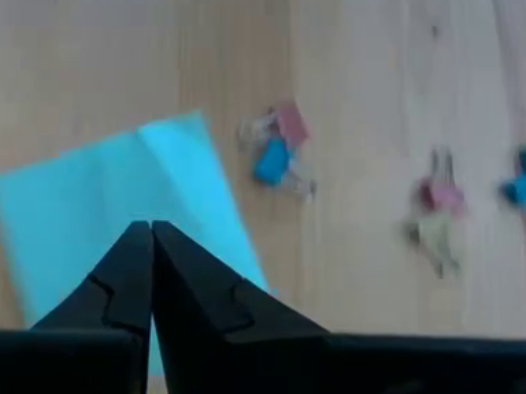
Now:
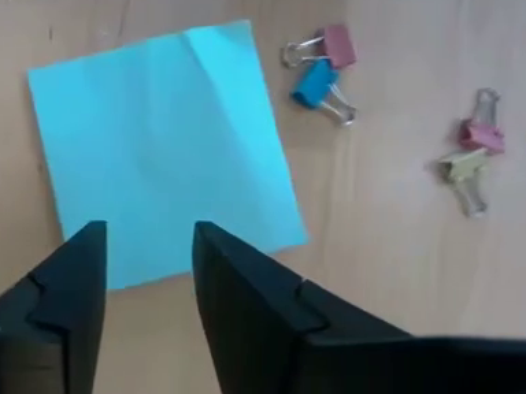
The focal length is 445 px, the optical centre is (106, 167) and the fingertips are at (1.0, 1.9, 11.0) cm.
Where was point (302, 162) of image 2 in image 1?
[267, 240]
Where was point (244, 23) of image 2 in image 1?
[196, 114]
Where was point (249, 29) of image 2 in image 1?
[201, 118]
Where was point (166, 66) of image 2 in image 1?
[122, 161]
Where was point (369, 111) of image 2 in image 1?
[328, 183]
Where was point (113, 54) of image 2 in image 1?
[70, 155]
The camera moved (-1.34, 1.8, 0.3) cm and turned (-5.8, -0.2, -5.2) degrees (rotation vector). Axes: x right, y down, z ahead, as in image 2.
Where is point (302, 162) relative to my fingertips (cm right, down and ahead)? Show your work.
Match in image 1: (267, 240)
Lens distortion: small
Without the rotation = (267, 240) rotated by (5.8, 0.2, 5.2) degrees = (261, 209)
Shift in y = 209 − 162 = 47 px
Pixels from centre = 209 − 167 = 42 px
Depth = (focal length × move down − pixels from centre × move ahead) ÷ shift = (445 × 1.8 − 42 × 0.3) ÷ 47 = (801 − 12.6) ÷ 47 = 788.4 ÷ 47 = 16.8 cm
Right of the camera = (x − centre x) × depth ÷ focal length = (302 − 106) × 16.8 ÷ 445 = 7.4 cm
Down from the camera = (y − centre y) × depth ÷ focal length = (162 − 167) × 16.8 ÷ 445 = -0.2 cm
From the fingertips = (right, down, depth) − fingertips = (7.4, -0.2, 16.8) − (1.0, 1.9, 11.0) = (6.4, -2.1, 5.8) cm
If I closed now, would that point be between the fingertips? no
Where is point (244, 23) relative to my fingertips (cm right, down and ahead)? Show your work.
Match in image 1: (196, 114)
Lens distortion: small
Without the rotation = (196, 114) rotated by (5.8, 0.2, 5.2) degrees = (206, 76)
Shift in y = 76 − 23 = 53 px
Pixels from centre = 76 − 167 = -91 px
Depth = (focal length × move down − pixels from centre × move ahead) ÷ shift = (445 × 1.8 − (-91) × 0.3) ÷ 53 = (801 − (-27.3)) ÷ 53 = 828.3 ÷ 53 = 15.6 cm
Right of the camera = (x − centre x) × depth ÷ focal length = (244 − 106) × 15.6 ÷ 445 = 4.8 cm
Down from the camera = (y − centre y) × depth ÷ focal length = (23 − 167) × 15.6 ÷ 445 = -5.0 cm
From the fingertips = (right, down, depth) − fingertips = (4.8, -5.0, 15.6) − (1.0, 1.9, 11.0) = (3.8, -6.9, 4.6) cm
If I closed now, would that point be between the fingertips? no
